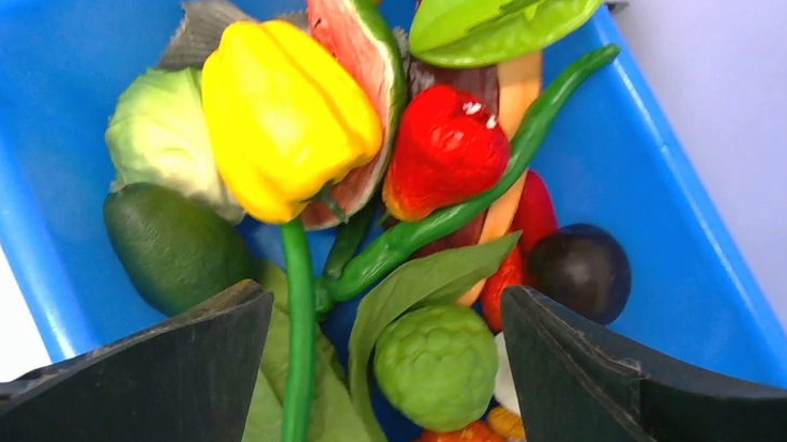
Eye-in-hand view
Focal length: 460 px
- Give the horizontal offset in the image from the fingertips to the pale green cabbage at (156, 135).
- left by 0.116 m
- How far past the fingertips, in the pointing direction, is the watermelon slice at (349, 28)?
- roughly 0.152 m
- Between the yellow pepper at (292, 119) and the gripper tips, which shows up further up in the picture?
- the yellow pepper at (292, 119)
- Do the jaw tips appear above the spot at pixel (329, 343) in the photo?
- yes
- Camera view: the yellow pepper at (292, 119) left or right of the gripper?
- left
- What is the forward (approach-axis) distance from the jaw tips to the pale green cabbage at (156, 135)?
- roughly 0.104 m
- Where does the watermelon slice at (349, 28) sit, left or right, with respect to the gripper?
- left
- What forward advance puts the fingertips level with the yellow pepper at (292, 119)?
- roughly 0.081 m
